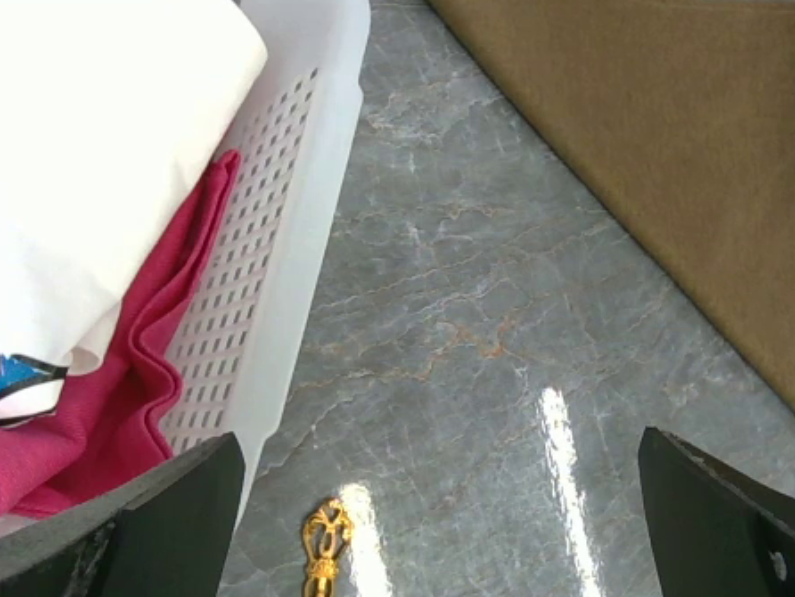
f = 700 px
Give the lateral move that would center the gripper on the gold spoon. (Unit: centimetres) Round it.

6 left

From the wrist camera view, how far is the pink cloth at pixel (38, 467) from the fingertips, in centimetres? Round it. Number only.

16

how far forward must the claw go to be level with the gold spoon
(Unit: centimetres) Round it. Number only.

8

